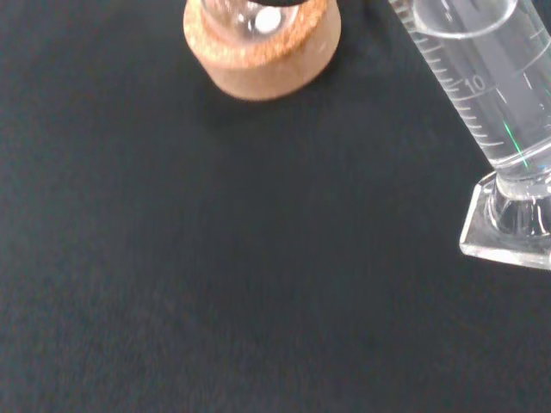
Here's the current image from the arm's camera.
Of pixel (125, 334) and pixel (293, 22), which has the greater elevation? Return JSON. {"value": "pixel (293, 22)"}
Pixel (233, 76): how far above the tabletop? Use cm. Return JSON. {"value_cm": 1.7}
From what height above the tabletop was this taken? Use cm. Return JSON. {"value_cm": 22.6}
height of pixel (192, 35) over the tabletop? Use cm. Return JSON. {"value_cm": 2.5}
